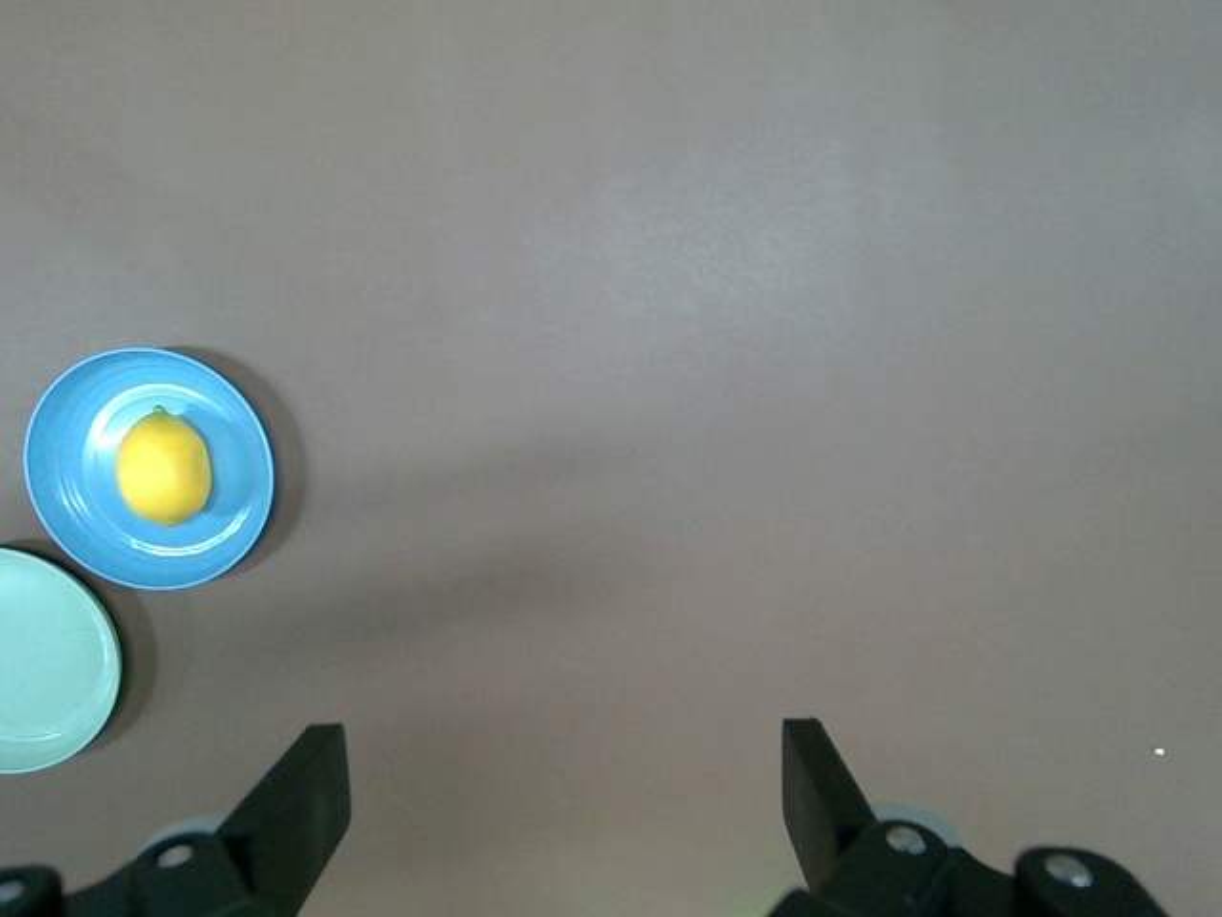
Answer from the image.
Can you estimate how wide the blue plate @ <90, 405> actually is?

The blue plate @ <90, 405>: about 196 mm.

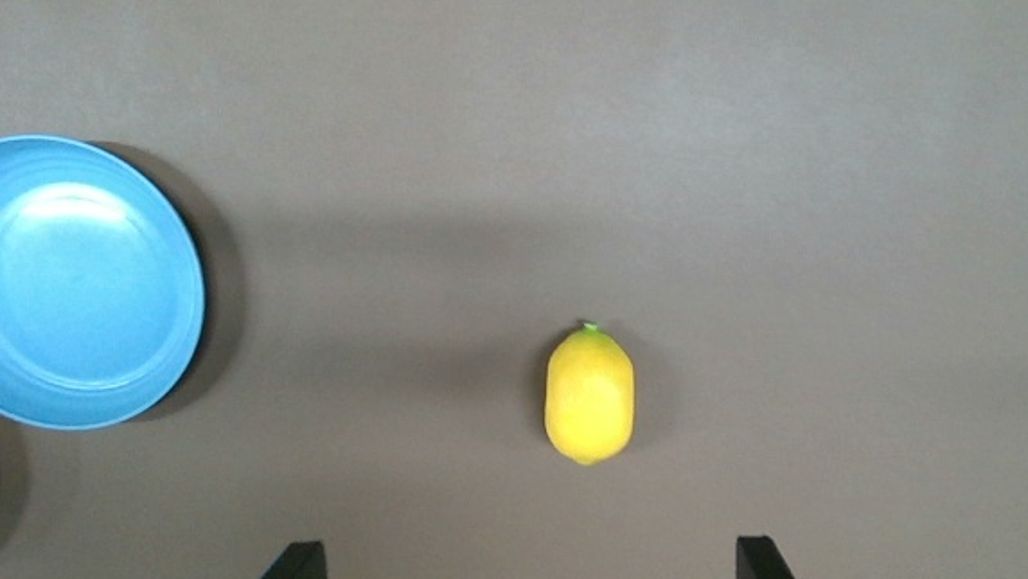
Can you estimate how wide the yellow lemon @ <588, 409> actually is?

The yellow lemon @ <588, 409>: about 54 mm.

